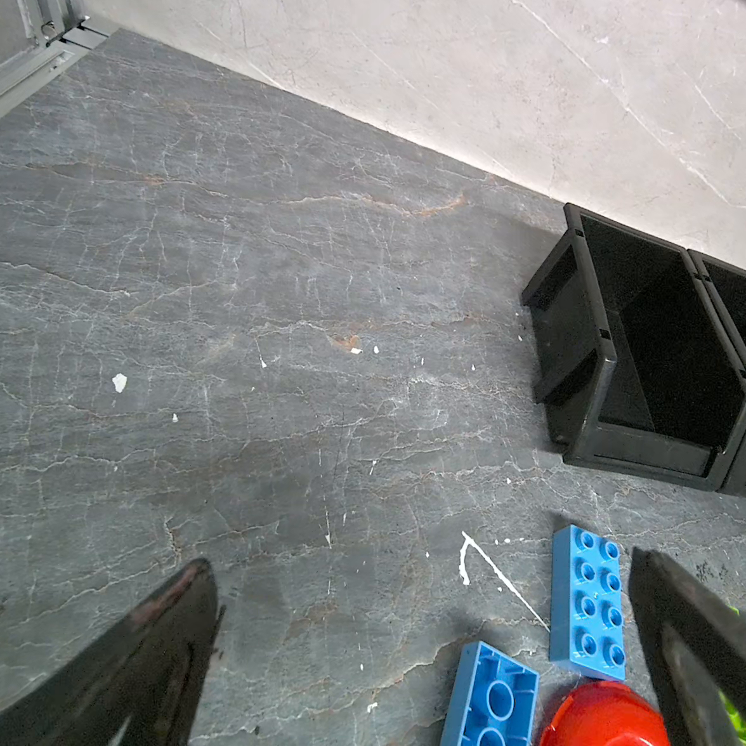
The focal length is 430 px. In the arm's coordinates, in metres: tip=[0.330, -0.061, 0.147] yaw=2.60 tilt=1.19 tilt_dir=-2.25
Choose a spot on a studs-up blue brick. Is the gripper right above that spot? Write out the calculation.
Studs-up blue brick: pixel (589, 623)
Going straight down, the gripper lands at: (330, 665)
Error right in the picture ~ 0.132 m
Error up in the picture ~ 0.017 m
Picture right, in the arm's axes = (cos(yaw), sin(yaw)) = (cos(2.60), sin(2.60)) = (-0.857, 0.516)
Picture up, in the arm's axes = (-sin(yaw), cos(yaw)) = (-0.516, -0.857)
Move = error right * picture right + error up * picture up = 0.132 * (-0.857, 0.516) + 0.017 * (-0.516, -0.857) = (-0.122, 0.054) m
Goal = tip + move = (0.330, -0.061) + (-0.122, 0.054) = (0.208, -0.007) m
Length of the move = sqrt((-0.122)**2 + 0.054**2) = 0.133 m
Lined up (within 0.02 m)? 0.133 >= 0.02, so no
